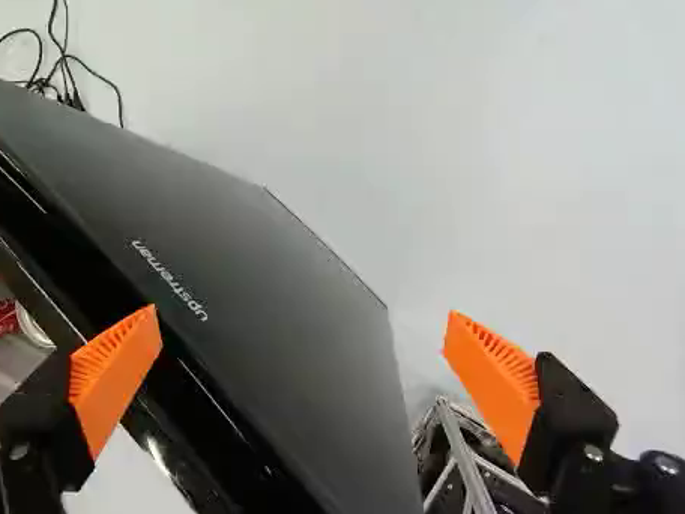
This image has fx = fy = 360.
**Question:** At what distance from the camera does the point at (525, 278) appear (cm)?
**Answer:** Approx. 90.9 centimeters.

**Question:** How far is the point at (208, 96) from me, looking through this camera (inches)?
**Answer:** Approx. 38.0 inches.

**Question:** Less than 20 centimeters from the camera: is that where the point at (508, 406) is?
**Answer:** Yep.

